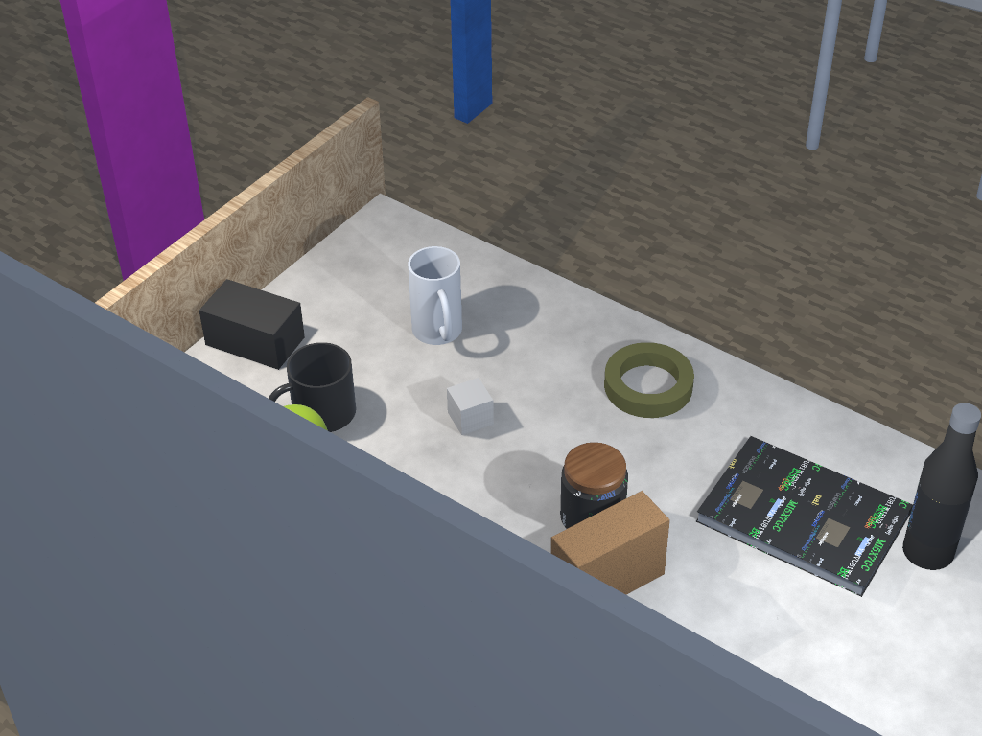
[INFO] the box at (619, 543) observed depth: 1.79 meters.
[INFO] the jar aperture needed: 0.08 meters.
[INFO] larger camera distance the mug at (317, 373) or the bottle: The mug.
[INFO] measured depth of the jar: 1.85 meters.
